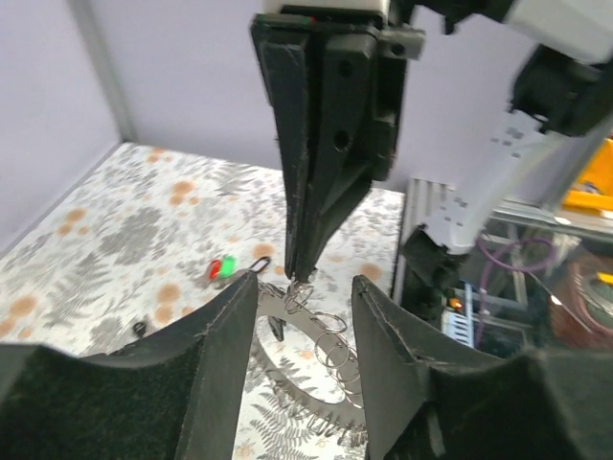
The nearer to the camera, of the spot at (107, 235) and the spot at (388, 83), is the spot at (388, 83).
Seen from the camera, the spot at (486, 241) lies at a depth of 767 millimeters.
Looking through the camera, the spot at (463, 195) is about 493 millimeters away.
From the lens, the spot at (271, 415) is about 510 millimeters away.
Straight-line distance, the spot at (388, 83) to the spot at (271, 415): 466 millimeters.
